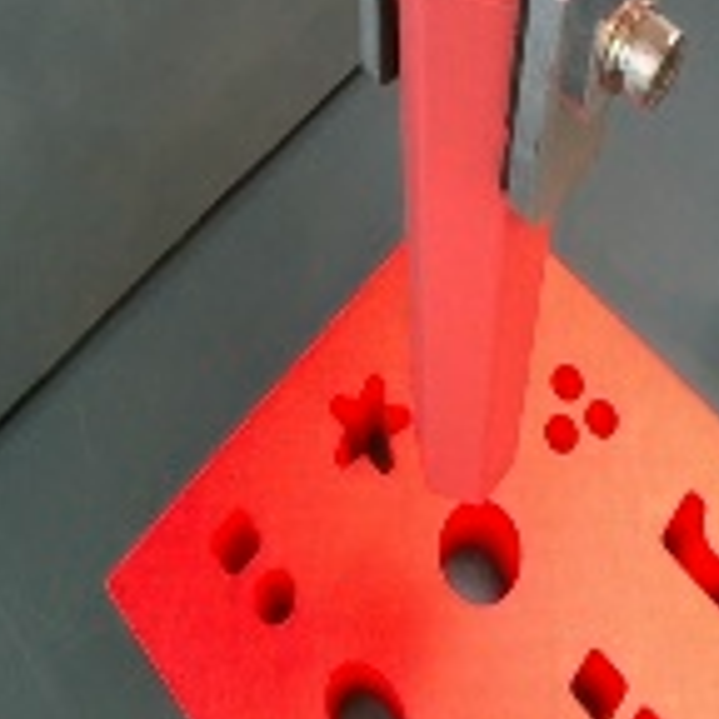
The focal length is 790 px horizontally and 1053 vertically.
Query: Find the distance between the red block at (177,591) and the spot at (47,127).
1: 6.3 centimetres 2: 9.2 centimetres 3: 19.4 centimetres 4: 13.4 centimetres
Result: 3: 19.4 centimetres
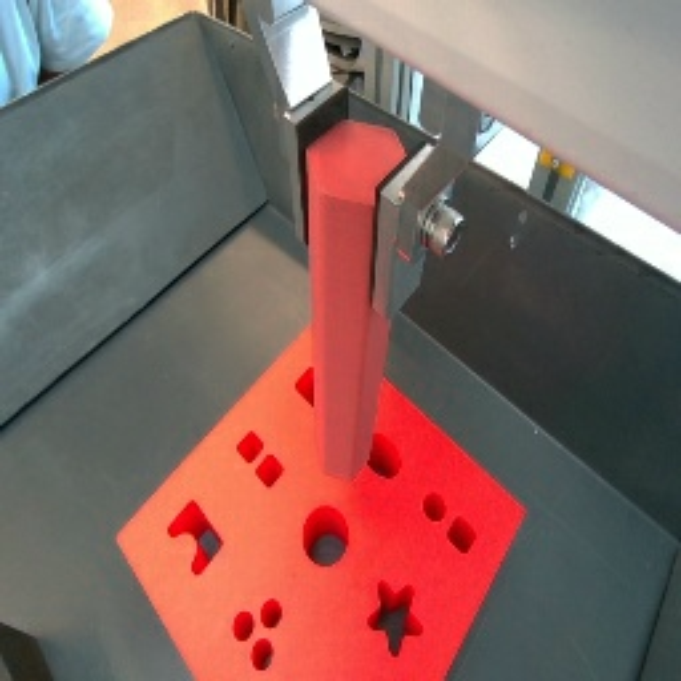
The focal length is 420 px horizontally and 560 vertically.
Query: Find the distance between the spot at (387,456) and the rod at (347,347).
1: 167.3 centimetres 2: 43.7 centimetres 3: 22.3 centimetres 4: 85.5 centimetres
Result: 3: 22.3 centimetres
